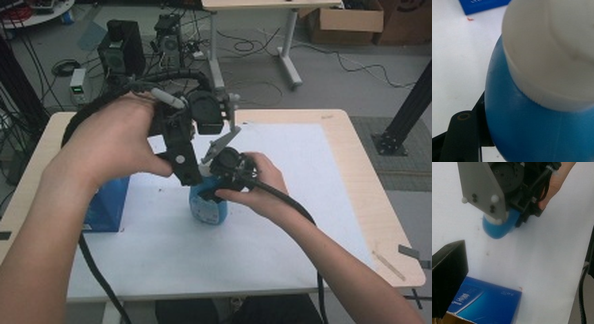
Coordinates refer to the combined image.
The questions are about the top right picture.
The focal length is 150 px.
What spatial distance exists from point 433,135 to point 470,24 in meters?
0.190

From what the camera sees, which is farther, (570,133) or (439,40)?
(439,40)

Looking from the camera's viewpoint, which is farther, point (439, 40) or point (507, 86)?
point (439, 40)

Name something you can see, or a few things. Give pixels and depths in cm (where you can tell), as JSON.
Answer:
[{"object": "blue bottle", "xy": [546, 136], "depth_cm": 6.0}, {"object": "white cap", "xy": [583, 50]}]

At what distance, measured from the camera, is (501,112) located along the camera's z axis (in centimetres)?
6.6

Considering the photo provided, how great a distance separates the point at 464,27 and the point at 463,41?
0.101 ft

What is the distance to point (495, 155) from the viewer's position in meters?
0.200

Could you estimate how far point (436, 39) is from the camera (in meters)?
0.268

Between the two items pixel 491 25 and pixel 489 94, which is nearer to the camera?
pixel 489 94

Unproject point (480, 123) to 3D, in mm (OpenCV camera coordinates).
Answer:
(-16, 21, 76)

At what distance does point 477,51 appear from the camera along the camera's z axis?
0.840 feet

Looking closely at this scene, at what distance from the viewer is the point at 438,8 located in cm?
29.3

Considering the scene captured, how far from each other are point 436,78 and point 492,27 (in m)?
0.127

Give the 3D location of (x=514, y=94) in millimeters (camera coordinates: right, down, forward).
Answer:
(1, 6, 63)

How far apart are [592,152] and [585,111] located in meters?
0.018

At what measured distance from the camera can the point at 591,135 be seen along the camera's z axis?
0.060 m

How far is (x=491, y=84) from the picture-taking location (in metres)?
0.069

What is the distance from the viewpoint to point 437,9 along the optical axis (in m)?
0.292
